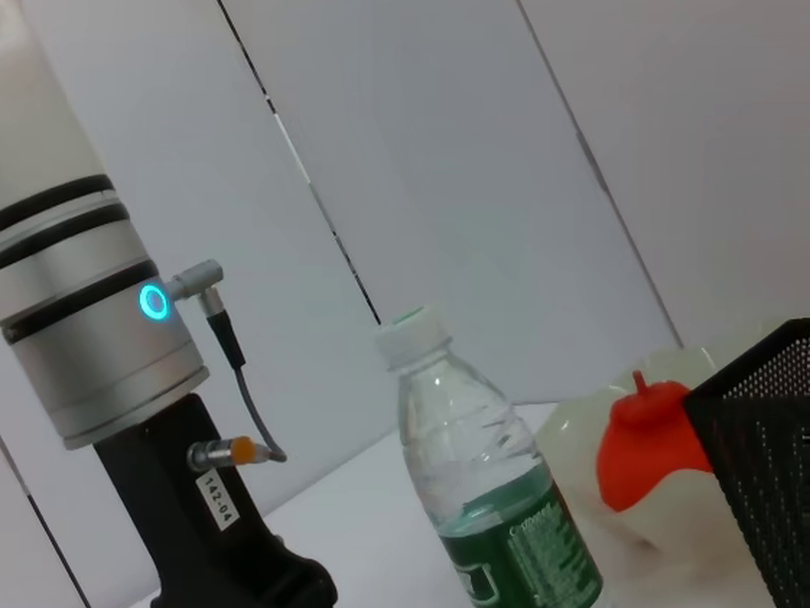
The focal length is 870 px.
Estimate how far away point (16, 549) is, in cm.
81.1
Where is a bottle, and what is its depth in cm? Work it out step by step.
Position in the image: (493, 501)
Edges: (425, 509), (540, 452)
Span in the image = sqrt((540 - 425)^2 + (509 - 452)^2) = 128 px
True span ≈ 5.8 cm
Depth = focal length * true span / span in the image = 870 * 5.8 / 128 = 39.4 cm
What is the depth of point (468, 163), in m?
0.751
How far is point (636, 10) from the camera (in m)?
0.555
